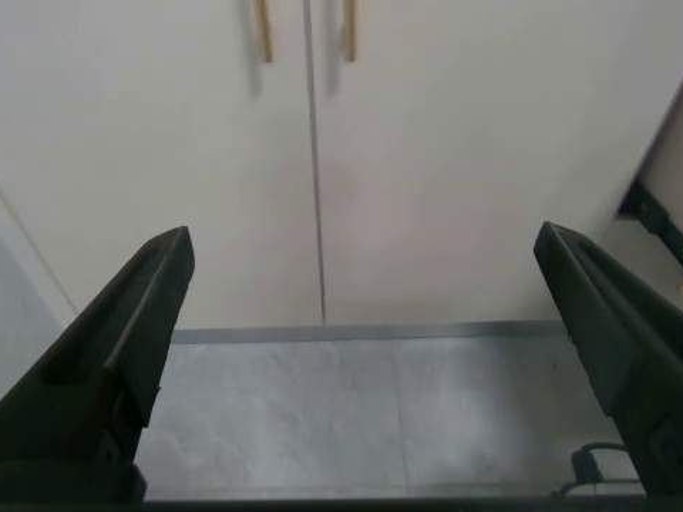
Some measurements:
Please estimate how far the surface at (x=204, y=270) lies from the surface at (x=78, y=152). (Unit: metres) 0.219 metres
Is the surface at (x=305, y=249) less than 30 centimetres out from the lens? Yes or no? no
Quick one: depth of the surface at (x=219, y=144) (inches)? 20.2 inches
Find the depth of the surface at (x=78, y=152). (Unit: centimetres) 51.2 centimetres
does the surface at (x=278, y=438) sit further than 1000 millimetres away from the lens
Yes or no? no
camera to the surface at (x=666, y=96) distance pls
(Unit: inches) 19.9 inches
